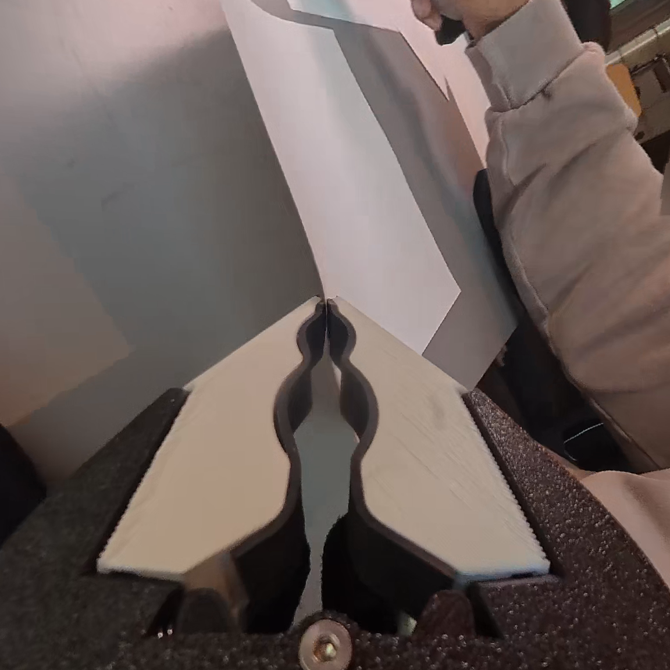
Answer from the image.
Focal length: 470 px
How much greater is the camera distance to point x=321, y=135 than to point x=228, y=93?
approximately 5.8 centimeters
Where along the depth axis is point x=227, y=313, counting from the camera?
approximately 18.4 centimeters
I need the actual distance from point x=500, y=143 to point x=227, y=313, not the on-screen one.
approximately 33.3 centimeters
